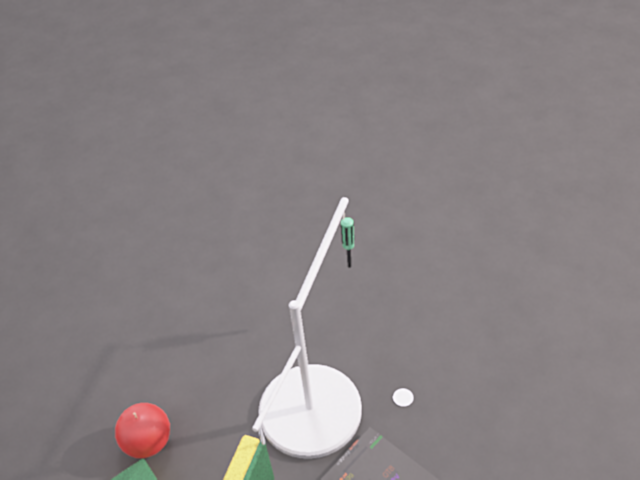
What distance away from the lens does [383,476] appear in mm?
844

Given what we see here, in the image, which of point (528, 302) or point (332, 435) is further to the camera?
point (528, 302)

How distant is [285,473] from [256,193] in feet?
1.651

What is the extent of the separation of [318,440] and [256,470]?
0.475ft

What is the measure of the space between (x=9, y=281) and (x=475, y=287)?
2.319 feet

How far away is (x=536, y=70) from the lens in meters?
1.404

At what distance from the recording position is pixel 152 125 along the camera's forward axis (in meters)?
1.367

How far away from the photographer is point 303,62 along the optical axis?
148.0cm

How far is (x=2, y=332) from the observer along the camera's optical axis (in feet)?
3.437

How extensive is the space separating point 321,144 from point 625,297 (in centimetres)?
56.8

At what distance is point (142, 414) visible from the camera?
87.0 centimetres

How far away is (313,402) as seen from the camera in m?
0.917

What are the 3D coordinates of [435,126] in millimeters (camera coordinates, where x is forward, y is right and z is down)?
(1306, 208, -205)

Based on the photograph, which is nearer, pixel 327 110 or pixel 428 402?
pixel 428 402

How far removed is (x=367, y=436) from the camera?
0.881m

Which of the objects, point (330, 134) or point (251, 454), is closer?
point (251, 454)

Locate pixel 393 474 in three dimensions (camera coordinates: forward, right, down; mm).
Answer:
(845, 86, 274)
